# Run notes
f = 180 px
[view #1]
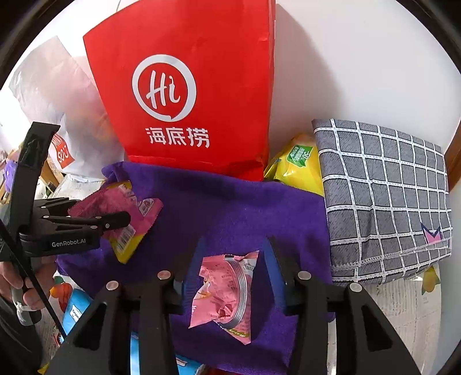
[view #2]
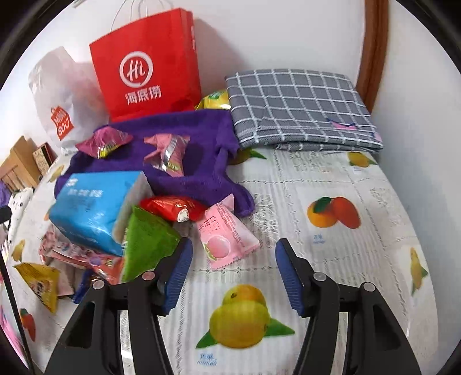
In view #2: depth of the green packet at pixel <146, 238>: 14 centimetres
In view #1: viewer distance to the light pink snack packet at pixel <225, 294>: 13 centimetres
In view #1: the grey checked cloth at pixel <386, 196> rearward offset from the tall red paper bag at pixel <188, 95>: 3 centimetres
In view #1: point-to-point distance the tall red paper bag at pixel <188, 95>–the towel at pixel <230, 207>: 15 centimetres
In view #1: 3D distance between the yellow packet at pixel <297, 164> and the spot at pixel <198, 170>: 14 centimetres
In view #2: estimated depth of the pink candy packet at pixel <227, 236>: 17 centimetres
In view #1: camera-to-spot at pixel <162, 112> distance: 18 centimetres
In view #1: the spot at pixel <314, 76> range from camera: 20 centimetres
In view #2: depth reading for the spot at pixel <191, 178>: 20 centimetres
